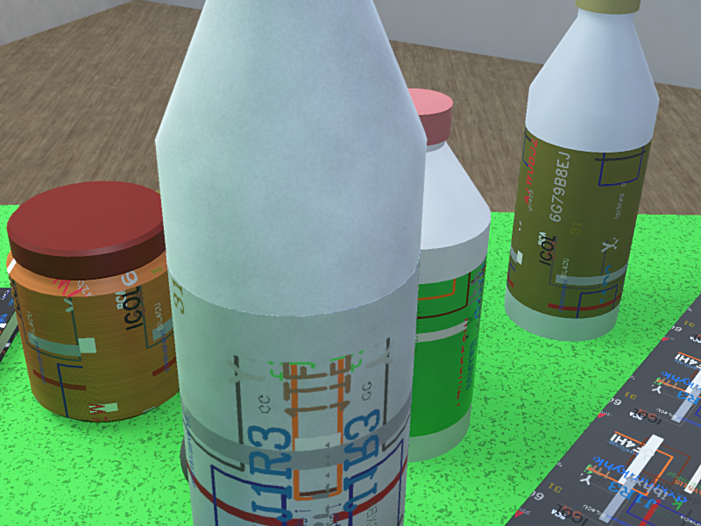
Taking depth into account, the bottle @ (x=581, y=177) and the jar @ (x=94, y=300) are 23.8 cm apart.
Depth comparison of the jar @ (x=94, y=300) and the surface at (x=570, y=349): the farther is the surface at (x=570, y=349).
The actual distance between the surface at (x=262, y=167) and the surface at (x=244, y=4) is close to 3.9 cm.
The actual distance between the surface at (x=570, y=349) and the surface at (x=147, y=253) is close to 23.2 cm.
